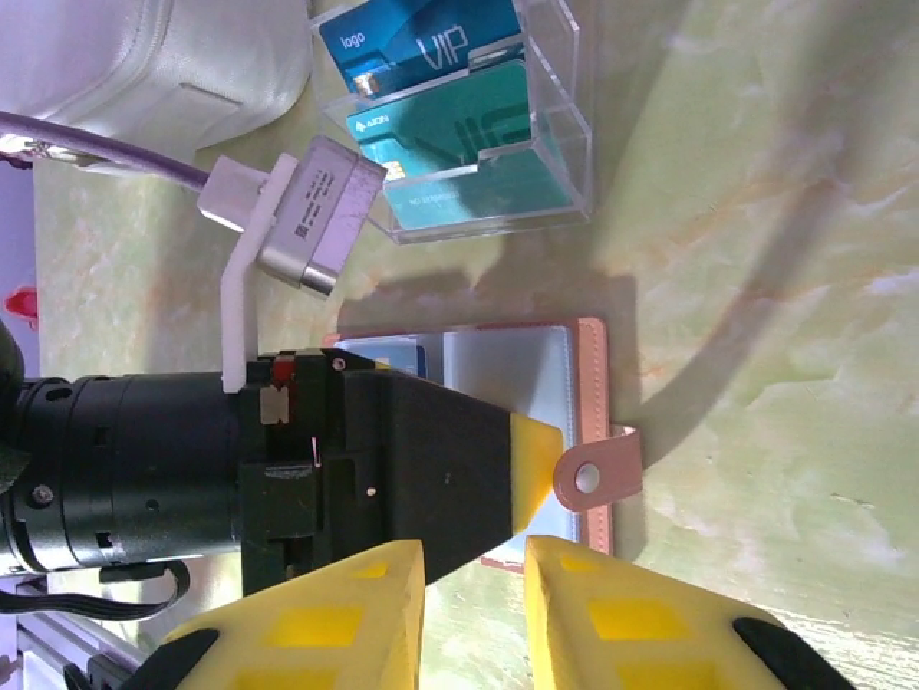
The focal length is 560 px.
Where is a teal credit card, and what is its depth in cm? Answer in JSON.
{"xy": [435, 130], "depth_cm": 21.6}
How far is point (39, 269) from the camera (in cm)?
57.7
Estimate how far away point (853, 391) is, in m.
0.168
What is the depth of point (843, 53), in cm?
16.9
